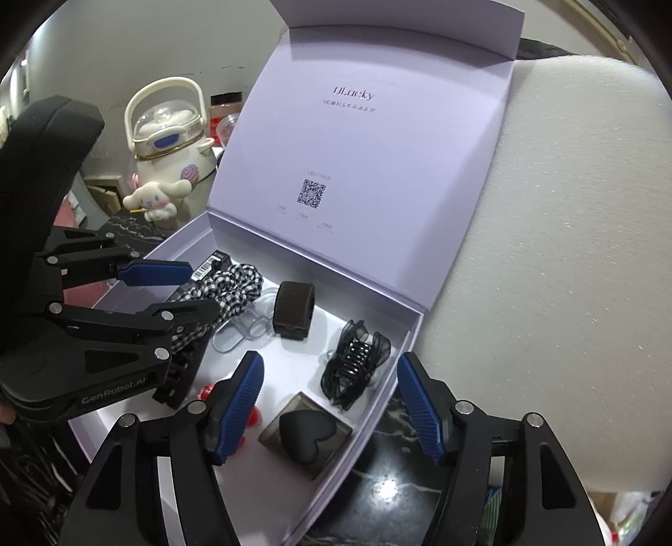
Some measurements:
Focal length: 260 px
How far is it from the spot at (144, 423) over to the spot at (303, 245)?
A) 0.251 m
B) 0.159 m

B)

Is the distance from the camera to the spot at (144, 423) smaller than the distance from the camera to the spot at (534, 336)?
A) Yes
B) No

A)

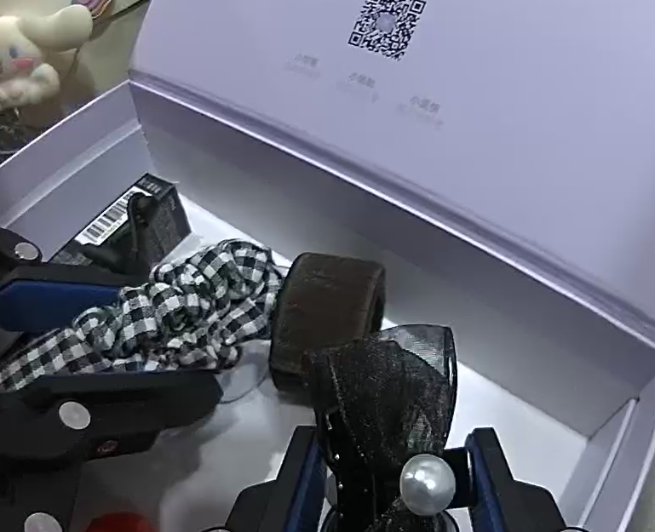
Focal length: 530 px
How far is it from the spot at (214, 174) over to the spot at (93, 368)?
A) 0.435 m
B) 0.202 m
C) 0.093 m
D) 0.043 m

C)

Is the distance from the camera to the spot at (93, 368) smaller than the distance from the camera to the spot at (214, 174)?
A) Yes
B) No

A)

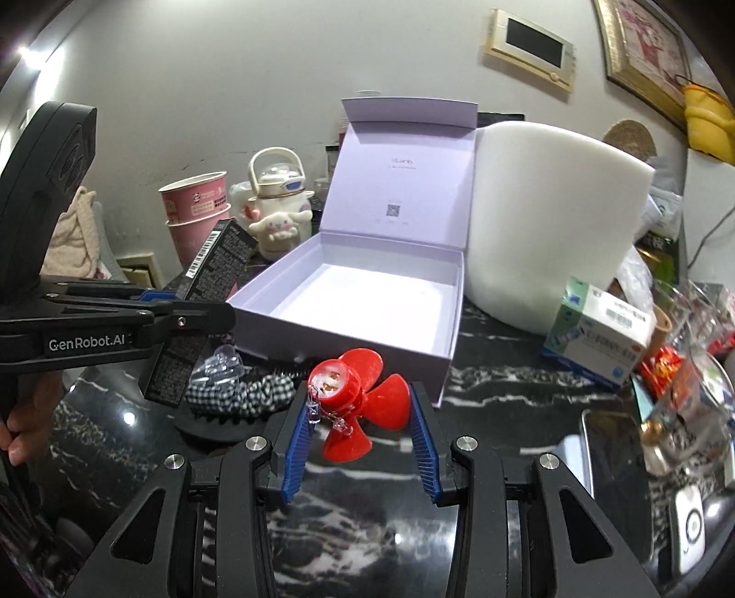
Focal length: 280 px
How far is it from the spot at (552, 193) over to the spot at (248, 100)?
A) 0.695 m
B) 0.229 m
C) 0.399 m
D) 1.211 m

A)

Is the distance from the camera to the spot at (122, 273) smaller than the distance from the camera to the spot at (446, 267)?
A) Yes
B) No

B)

